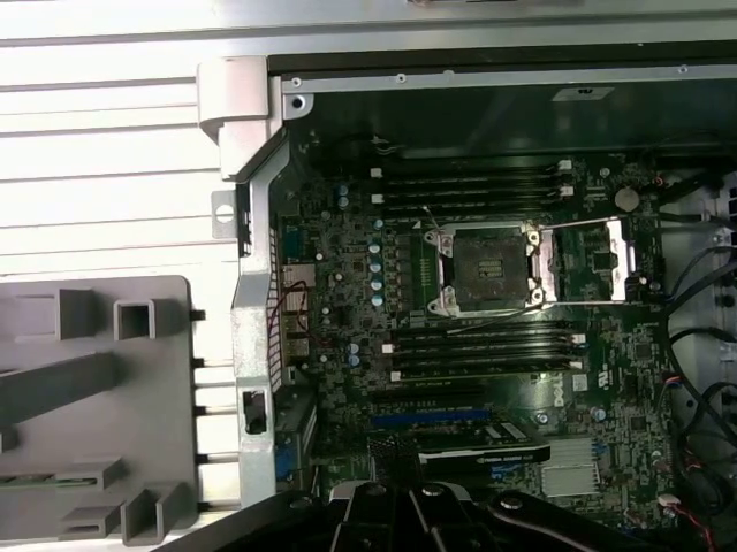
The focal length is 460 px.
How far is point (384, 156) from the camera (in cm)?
35.6
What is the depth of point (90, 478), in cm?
34.6
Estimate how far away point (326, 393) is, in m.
0.360
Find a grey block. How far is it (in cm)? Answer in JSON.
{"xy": [150, 516], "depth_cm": 35.1}
